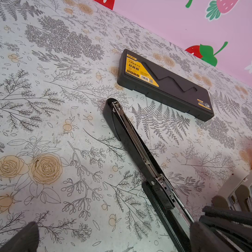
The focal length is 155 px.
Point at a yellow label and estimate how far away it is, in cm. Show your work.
Location: (137, 71)
Edge pixels: (126, 62), (158, 85)
Span in the image = sqrt((158 - 126)^2 + (85 - 62)^2) = 39 px
Physical span ≈ 8.2 cm
Distance = focal length * physical span / span in the image = 155 * 8.2 / 39 = 32.6 cm
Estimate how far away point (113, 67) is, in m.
0.34
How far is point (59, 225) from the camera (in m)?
0.18
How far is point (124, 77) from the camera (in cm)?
31.1
